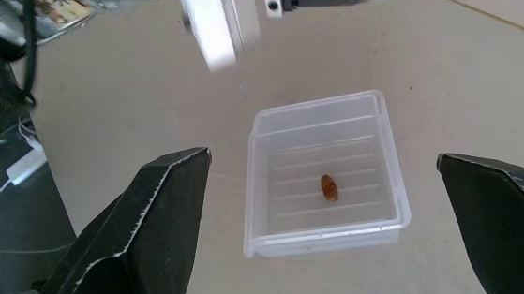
width across the box ... 11 centimeters
the box observed depth ... 27 centimeters
